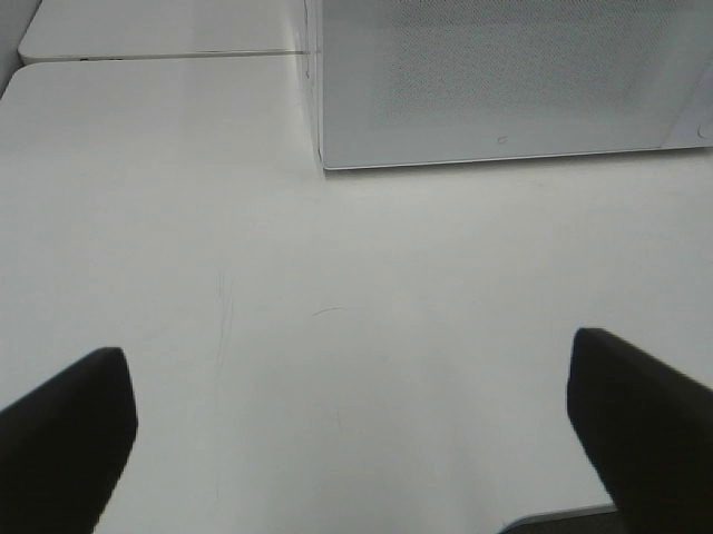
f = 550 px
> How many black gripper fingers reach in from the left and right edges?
Two
> What is the distance that the fingertips are from the spot located at 501,78 in cm? Number only.
42.8
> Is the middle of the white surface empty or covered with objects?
Empty
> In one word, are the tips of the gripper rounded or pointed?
Rounded
